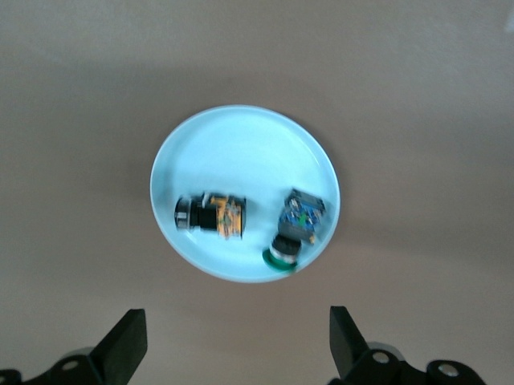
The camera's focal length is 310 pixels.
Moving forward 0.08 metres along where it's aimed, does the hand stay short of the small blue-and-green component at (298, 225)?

Yes

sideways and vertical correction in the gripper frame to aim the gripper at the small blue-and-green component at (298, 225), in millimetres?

46 millimetres to the right and 23 millimetres up

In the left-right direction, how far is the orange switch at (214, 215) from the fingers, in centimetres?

3.3 centimetres to the left

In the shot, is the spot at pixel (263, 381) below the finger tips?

Yes

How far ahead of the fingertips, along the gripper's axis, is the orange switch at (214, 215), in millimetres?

136 millimetres

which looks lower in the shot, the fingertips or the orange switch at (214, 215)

The fingertips

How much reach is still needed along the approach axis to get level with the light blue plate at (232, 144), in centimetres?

14.1 centimetres

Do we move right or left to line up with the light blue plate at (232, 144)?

Left

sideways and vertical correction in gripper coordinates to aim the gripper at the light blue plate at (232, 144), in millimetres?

16 millimetres to the left and 99 millimetres up

